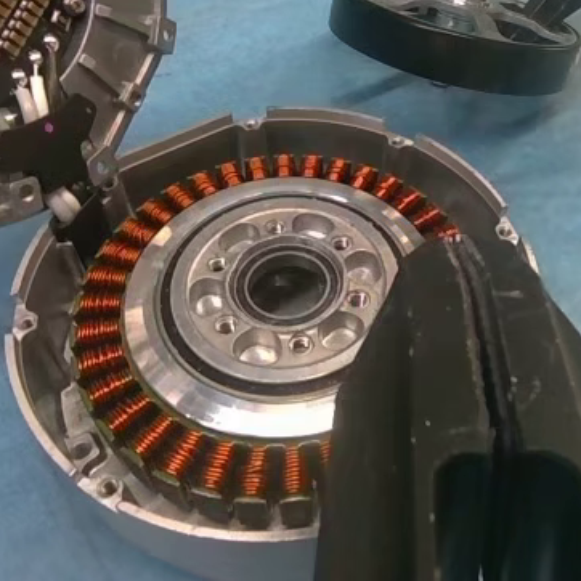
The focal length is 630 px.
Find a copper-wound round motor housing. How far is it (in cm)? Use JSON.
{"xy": [180, 357], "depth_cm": 10.8}
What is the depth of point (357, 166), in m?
0.15
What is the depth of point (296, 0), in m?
0.26
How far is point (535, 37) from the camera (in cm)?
19.9
